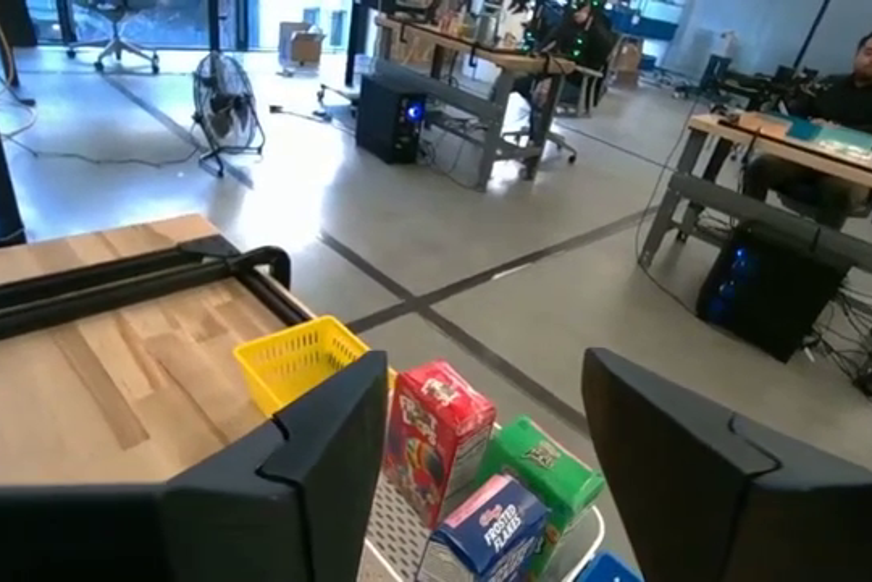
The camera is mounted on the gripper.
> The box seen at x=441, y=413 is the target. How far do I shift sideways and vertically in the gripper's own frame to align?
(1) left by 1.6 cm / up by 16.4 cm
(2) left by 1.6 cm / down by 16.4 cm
(2) left by 1.6 cm / down by 16.4 cm
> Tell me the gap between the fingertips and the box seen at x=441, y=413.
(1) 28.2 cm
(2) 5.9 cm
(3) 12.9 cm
(1) 28.2 cm
